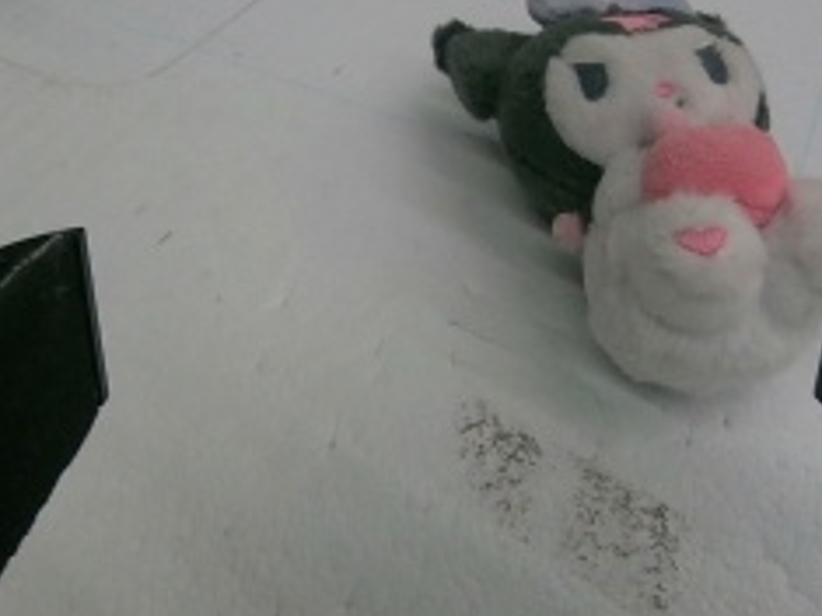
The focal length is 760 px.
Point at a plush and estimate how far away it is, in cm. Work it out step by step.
Location: (620, 99)
Edge pixels: (554, 230), (766, 107)
Apparent size = √((766 − 554)² + (230 − 107)²) = 245 px
Real size ≈ 5.6 cm
Distance from the camera = focal length × real size ÷ apparent size = 760 × 5.6 ÷ 245 = 17.4 cm
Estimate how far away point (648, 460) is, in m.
0.161
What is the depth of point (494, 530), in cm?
15.2
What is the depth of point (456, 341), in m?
0.184
